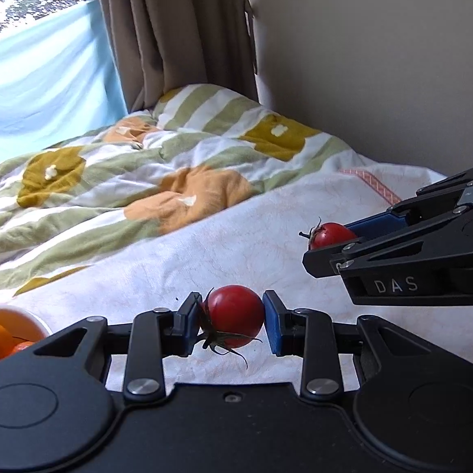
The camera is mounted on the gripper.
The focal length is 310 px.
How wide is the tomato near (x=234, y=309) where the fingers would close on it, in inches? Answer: about 1.0 inches
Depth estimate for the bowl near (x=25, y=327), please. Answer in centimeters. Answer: about 20.5 centimeters
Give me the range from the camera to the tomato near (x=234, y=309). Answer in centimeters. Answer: about 13.2 centimeters
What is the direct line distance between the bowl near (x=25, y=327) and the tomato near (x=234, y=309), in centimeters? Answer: about 19.7 centimeters
